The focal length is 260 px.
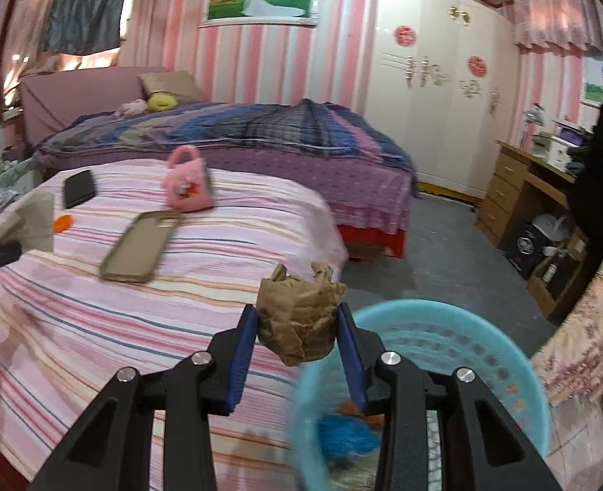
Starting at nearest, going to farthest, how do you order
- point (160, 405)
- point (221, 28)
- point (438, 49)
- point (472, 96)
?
1. point (160, 405)
2. point (438, 49)
3. point (472, 96)
4. point (221, 28)

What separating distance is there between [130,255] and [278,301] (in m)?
0.238

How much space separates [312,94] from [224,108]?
1275 millimetres

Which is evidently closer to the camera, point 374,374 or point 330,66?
point 374,374

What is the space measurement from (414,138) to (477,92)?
84.6 cm

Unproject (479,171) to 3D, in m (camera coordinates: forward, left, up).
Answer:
(2.042, -1.773, 0.719)

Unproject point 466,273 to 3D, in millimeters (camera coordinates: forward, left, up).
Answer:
(1186, -893, -155)

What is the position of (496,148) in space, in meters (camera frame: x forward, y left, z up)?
(1.886, -1.949, 0.946)

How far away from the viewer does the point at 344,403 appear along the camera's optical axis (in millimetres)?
280

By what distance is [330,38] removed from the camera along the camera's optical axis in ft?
6.716

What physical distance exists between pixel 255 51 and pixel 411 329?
295.9cm

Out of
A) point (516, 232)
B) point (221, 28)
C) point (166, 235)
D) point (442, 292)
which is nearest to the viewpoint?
point (166, 235)

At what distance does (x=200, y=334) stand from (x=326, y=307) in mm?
129

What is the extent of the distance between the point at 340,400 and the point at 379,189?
0.750 metres

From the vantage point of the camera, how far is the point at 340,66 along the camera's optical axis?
7.290 ft

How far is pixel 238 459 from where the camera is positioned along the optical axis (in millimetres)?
115

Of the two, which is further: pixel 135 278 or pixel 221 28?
pixel 221 28

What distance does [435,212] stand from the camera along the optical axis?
6.003 ft

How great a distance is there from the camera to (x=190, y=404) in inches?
2.07

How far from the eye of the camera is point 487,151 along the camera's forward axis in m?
1.921

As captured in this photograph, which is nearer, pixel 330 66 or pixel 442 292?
pixel 442 292

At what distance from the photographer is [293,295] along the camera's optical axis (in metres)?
0.114

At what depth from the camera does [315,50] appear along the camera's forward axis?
2139 millimetres
